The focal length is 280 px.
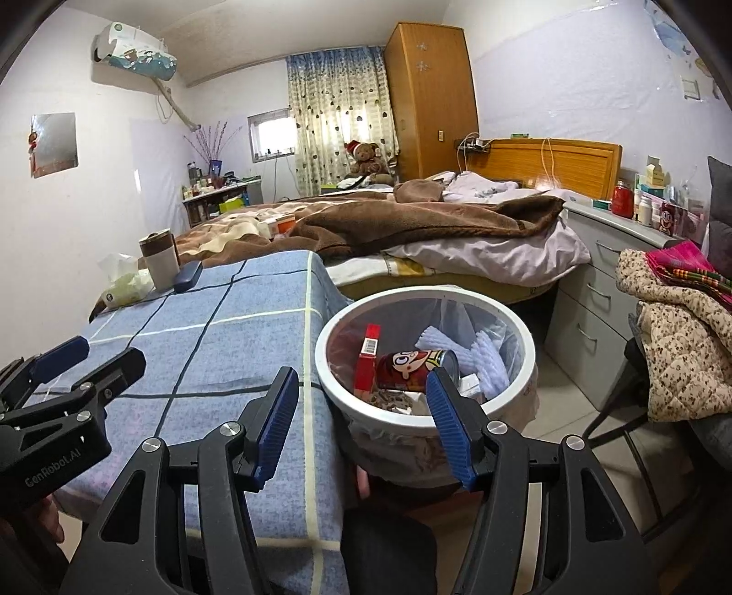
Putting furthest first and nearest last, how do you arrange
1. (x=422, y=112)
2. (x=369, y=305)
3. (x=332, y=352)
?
1. (x=422, y=112)
2. (x=369, y=305)
3. (x=332, y=352)

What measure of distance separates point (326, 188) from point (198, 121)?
5.455 feet

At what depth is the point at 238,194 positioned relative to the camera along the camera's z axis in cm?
237.2

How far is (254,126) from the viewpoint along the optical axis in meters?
2.345

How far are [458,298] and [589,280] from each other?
61.5cm

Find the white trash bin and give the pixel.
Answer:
(426, 412)

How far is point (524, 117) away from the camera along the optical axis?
1216mm

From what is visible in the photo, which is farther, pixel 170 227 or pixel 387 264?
pixel 170 227

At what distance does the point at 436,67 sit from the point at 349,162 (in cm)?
129.7

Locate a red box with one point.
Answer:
(366, 362)

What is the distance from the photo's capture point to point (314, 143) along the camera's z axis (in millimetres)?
2433

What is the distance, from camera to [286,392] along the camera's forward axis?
0.102m

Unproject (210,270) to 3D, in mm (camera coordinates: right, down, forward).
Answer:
(-360, -82, 618)

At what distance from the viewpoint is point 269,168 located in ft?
8.394

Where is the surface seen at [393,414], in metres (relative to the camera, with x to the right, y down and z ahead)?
(0.027, 0.087, 0.208)

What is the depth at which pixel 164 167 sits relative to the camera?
1.828 m

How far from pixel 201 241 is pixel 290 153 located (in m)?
1.950

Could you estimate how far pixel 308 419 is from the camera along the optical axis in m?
0.220

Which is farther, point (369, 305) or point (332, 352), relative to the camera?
point (369, 305)
